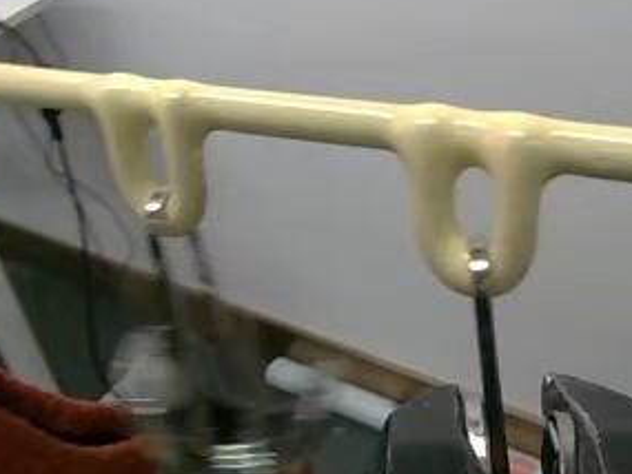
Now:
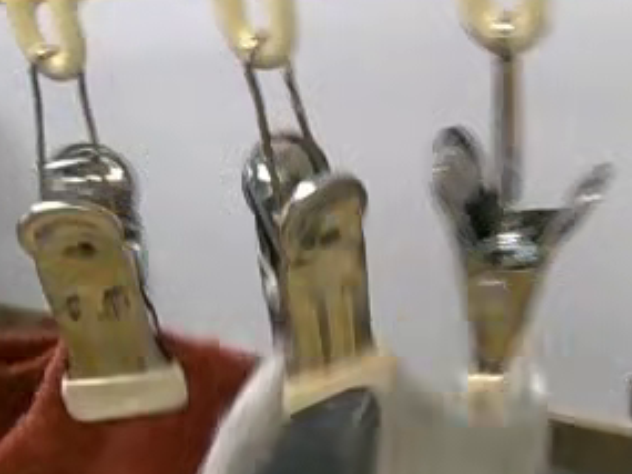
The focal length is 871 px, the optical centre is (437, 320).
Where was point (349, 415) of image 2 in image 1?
on the gripper
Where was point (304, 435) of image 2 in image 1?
on the gripper
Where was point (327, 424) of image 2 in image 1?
on the gripper
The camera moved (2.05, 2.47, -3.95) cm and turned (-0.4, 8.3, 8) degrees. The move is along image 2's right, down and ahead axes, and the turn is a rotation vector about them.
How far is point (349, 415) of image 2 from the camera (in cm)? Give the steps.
In image 1: it moves with the camera, so can't triangulate
Depth ≈ 8.8 cm
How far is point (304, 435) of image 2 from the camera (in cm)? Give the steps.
In image 1: it moves with the camera, so can't triangulate
Depth ≈ 8.3 cm
